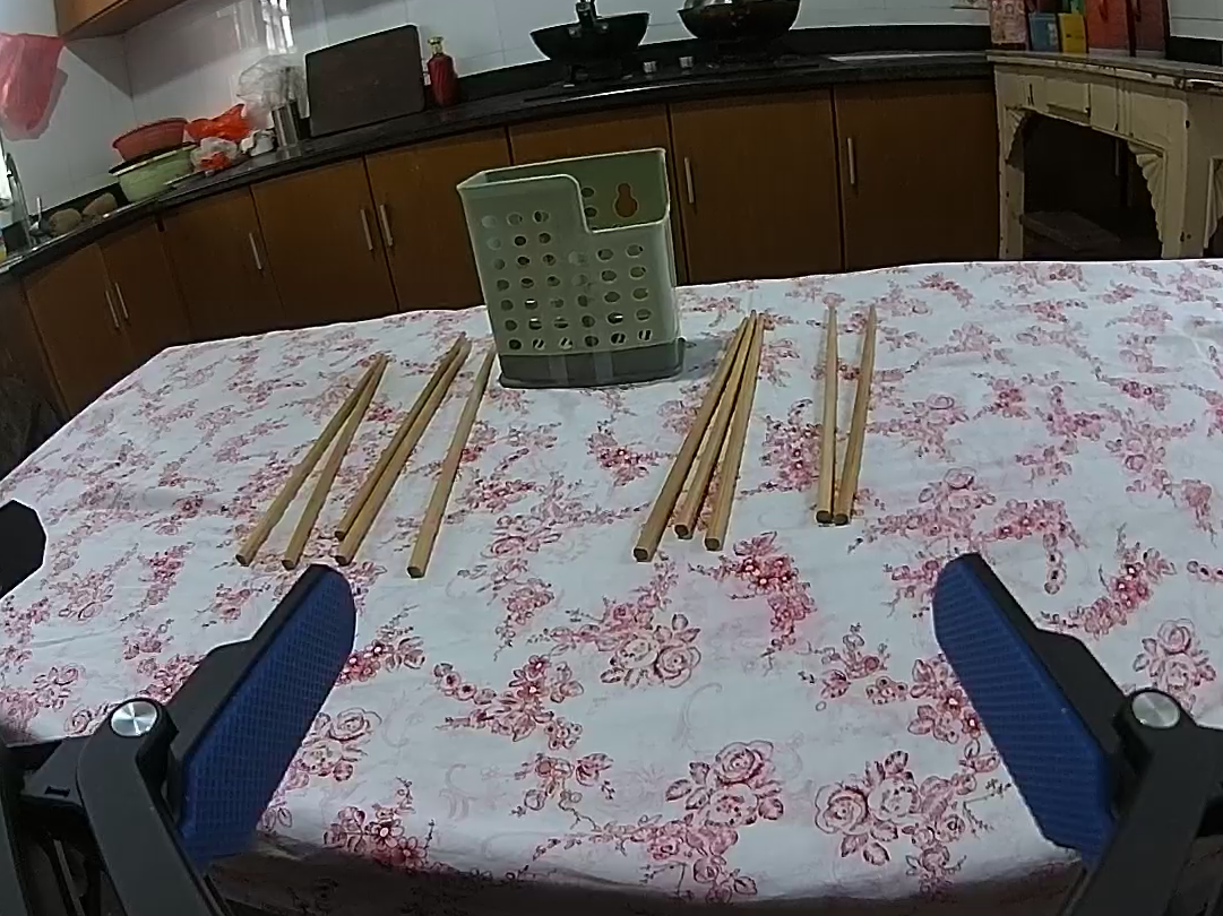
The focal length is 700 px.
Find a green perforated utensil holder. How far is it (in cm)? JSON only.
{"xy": [575, 235], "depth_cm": 42.6}
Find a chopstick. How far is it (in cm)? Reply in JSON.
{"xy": [449, 471], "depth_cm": 38.8}
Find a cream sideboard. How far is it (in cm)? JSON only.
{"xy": [1197, 129], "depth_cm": 69.0}
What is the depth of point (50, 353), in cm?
127.2
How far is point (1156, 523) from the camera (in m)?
0.260
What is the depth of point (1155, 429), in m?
0.325
